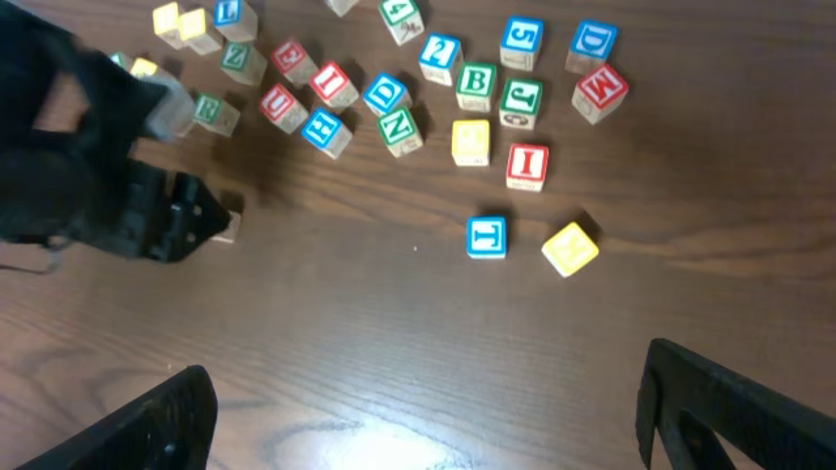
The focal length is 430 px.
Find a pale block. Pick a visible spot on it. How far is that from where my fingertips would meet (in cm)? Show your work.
Where the fingertips would meet: at (412, 388), depth ≈ 9.5 cm
Pale block: at (472, 131), depth ≈ 35.4 cm
Ahead = object depth - fingertip depth = 35.4 - 9.5 = 25.9 cm
Right of the fingertips ≈ 4.9 cm
Down from the fingertips ≈ -12.0 cm
Total distance = √(ahead² + right² + down²) = √(25.9² + 4.9² + (-12.0)²) = 29.0 cm
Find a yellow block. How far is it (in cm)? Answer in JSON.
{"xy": [192, 20], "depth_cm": 44.0}
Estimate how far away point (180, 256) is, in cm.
31.9
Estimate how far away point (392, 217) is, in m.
0.389
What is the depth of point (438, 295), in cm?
36.9
